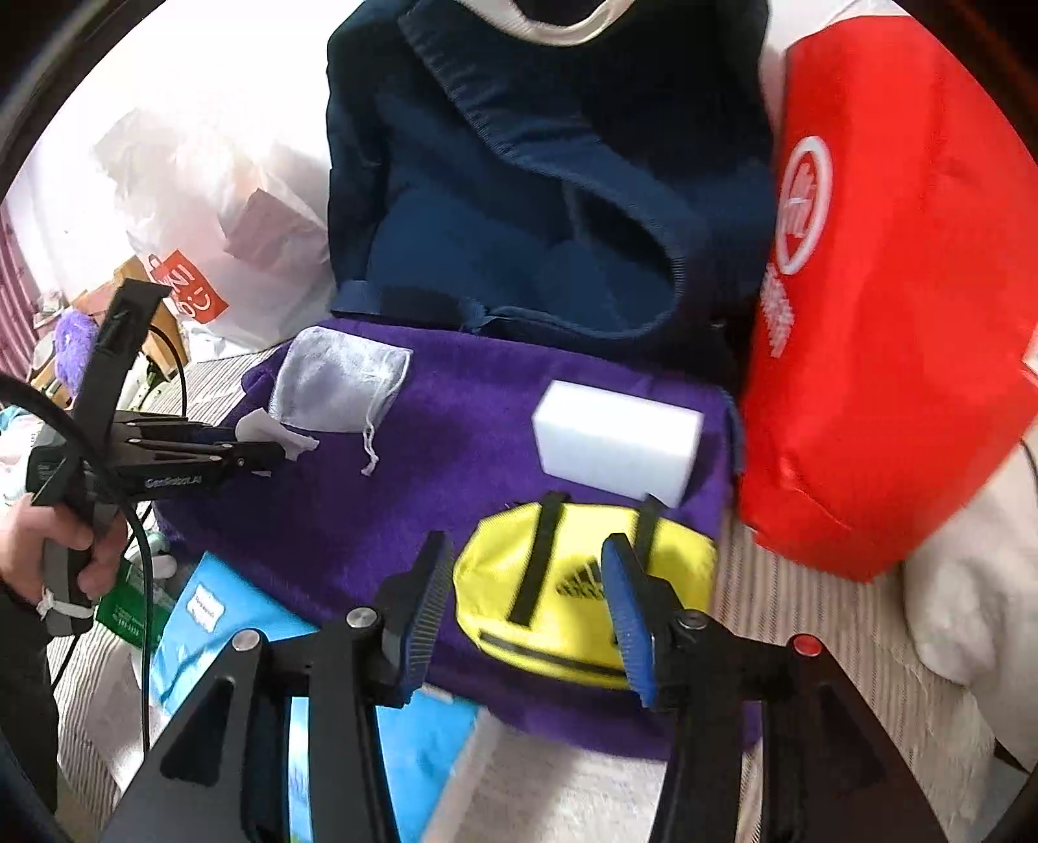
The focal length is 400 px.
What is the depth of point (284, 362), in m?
0.28
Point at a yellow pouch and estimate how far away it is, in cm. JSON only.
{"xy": [527, 574], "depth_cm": 17.1}
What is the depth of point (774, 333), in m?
0.19
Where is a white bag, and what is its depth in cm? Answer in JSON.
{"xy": [239, 249], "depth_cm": 26.8}
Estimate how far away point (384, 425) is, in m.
0.27
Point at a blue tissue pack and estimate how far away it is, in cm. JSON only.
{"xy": [423, 736], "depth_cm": 10.2}
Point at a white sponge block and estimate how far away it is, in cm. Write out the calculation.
Position in the image: (603, 440)
Edges: (533, 424), (693, 461)
Span in the image = √((693 − 533)² + (461 − 424)²) = 164 px
Physical span ≈ 8.2 cm
Distance from the camera = focal length × physical span / span in the image = 400 × 8.2 / 164 = 20.0 cm
